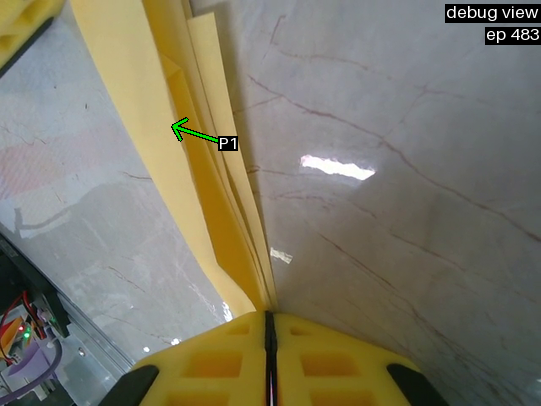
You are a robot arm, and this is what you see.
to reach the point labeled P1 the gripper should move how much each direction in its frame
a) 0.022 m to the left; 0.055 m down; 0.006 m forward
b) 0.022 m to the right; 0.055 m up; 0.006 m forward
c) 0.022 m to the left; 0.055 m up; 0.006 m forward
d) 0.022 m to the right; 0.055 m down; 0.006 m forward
c) 0.022 m to the left; 0.055 m up; 0.006 m forward
